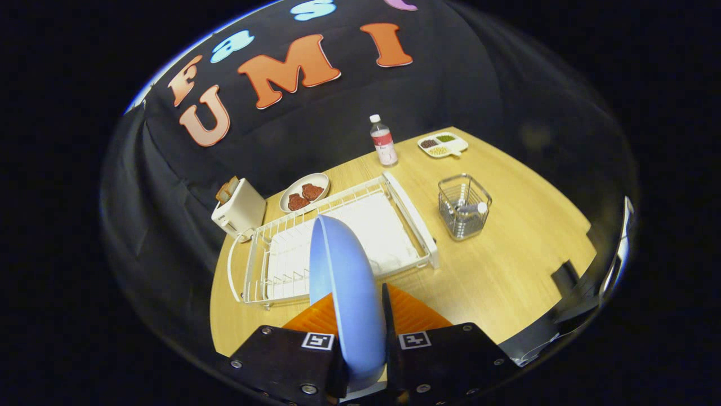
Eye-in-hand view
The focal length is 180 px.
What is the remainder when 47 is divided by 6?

The remainder is 5, since 6 times 7 is 42.

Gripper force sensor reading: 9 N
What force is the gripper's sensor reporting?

9 N

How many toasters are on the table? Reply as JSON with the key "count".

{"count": 1}

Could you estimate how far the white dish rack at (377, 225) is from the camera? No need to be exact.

41 centimetres

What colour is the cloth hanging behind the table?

Black

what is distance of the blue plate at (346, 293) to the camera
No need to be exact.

9 centimetres

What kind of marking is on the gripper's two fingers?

Each finger has a square black-and-white tag marker on it.

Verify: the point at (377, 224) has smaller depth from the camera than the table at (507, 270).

no

